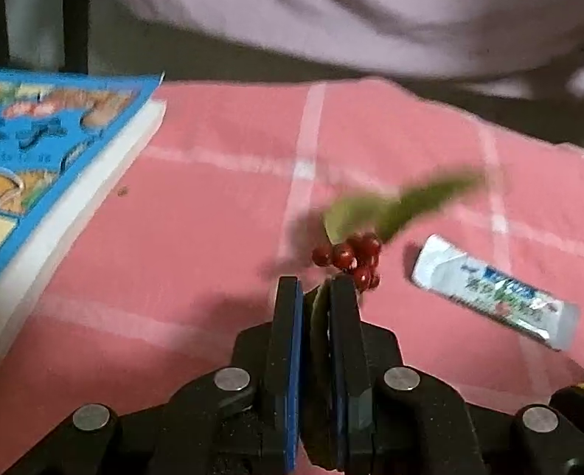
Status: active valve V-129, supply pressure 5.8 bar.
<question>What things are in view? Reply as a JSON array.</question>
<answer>["pink checked cloth", "sprig with red berries and green leaves", "blue patterned flat item with a white edge", "small white and blue packet or tube", "black gripper"]</answer>
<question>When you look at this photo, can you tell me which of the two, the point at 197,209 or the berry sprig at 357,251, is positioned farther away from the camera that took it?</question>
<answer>The point at 197,209</answer>
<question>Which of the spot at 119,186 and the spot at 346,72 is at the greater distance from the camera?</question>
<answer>The spot at 346,72</answer>
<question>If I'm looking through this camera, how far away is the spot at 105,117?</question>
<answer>Around 188 millimeters</answer>
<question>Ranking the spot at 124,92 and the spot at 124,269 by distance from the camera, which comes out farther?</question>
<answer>The spot at 124,92</answer>
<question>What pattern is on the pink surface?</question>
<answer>It has pale lines crossing it in a large check pattern.</answer>
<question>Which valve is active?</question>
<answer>The active valve is V-129.</answer>
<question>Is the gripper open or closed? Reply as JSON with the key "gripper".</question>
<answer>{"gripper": "closed"}</answer>
